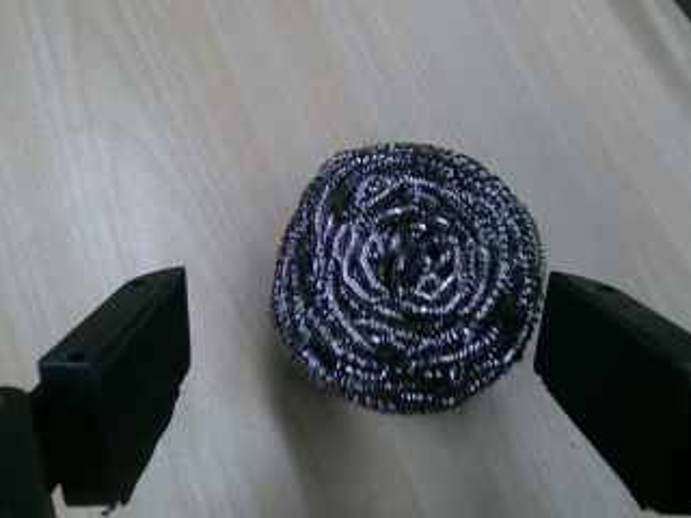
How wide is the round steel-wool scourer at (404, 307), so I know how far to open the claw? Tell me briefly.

Maybe 5.3 cm.

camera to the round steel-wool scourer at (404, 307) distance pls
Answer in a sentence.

I'd say 9.1 cm.

